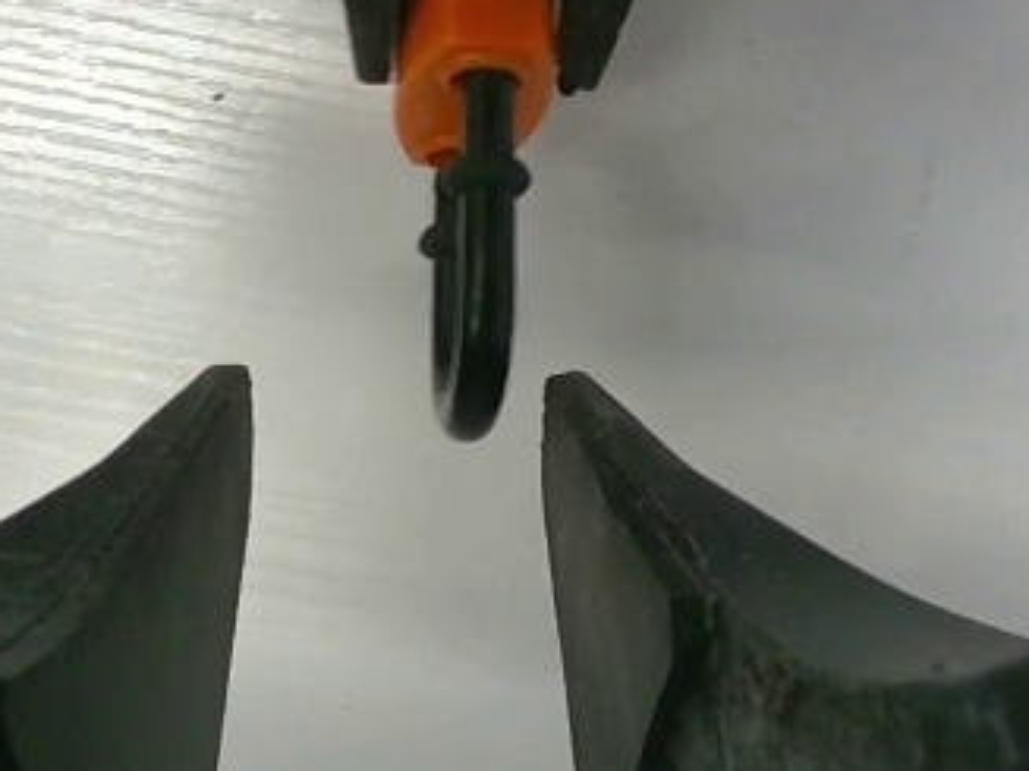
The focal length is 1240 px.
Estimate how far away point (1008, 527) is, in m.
0.22
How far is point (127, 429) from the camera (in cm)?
21.4
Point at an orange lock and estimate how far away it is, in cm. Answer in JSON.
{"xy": [486, 14], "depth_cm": 14.7}
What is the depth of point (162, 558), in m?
0.10
